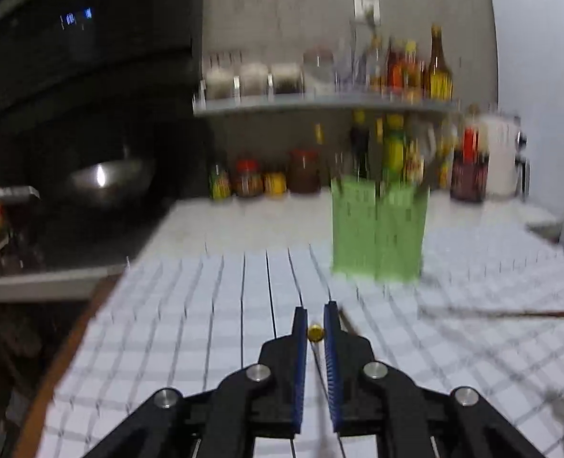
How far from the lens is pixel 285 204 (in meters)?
0.81

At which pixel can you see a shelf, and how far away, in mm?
(322, 100), 713 mm

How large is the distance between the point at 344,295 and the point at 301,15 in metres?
0.83

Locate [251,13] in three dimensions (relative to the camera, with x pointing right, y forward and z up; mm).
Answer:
(-112, 715, 656)

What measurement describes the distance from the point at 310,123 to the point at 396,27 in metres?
0.46

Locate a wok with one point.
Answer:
(108,182)

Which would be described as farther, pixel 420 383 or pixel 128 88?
pixel 128 88

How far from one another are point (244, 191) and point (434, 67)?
70.3 centimetres

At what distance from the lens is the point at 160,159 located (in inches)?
33.23

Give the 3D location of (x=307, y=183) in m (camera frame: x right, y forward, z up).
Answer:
(0.073, 0.852, 0.134)

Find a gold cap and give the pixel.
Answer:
[316, 333]

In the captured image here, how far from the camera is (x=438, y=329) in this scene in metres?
0.30

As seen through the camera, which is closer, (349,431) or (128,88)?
(349,431)

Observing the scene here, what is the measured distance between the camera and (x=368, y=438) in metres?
0.19

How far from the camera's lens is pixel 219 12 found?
70.4 cm

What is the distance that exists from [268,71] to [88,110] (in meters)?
0.58

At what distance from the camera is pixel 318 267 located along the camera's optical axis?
47.1 centimetres

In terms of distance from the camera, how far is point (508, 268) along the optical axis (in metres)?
0.40

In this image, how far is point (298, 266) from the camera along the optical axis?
480mm

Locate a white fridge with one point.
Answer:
(555,90)

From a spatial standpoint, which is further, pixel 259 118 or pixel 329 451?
pixel 259 118

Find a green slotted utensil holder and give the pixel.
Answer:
(377,231)
